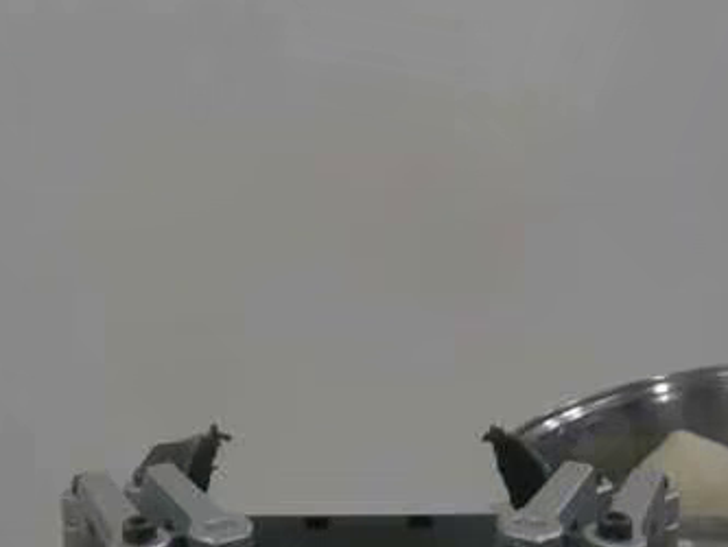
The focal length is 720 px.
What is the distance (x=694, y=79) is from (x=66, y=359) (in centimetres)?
64.0

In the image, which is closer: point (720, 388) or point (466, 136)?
point (720, 388)

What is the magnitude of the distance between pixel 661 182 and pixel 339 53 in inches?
12.75

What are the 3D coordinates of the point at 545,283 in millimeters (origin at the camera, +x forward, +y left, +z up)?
(689, -169, -10)

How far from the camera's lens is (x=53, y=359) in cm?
65.0

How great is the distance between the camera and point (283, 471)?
0.678 meters

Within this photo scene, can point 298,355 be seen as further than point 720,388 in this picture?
Yes

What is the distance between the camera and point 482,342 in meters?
0.688

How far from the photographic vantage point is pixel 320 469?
2.235 ft

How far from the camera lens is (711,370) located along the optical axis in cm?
51.4

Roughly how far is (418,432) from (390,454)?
0.112 feet

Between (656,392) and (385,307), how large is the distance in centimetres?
25.2

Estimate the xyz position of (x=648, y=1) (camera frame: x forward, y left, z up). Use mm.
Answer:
(679, -261, 250)

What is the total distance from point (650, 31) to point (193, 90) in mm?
424

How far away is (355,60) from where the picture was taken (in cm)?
65.6

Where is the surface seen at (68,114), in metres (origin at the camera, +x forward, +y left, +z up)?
(0.635, 0.267, 0.143)

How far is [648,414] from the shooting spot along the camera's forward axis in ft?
1.669

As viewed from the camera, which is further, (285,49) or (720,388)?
(285,49)

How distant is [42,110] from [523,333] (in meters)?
0.489

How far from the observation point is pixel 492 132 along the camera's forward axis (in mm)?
674

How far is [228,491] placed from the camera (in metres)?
0.675
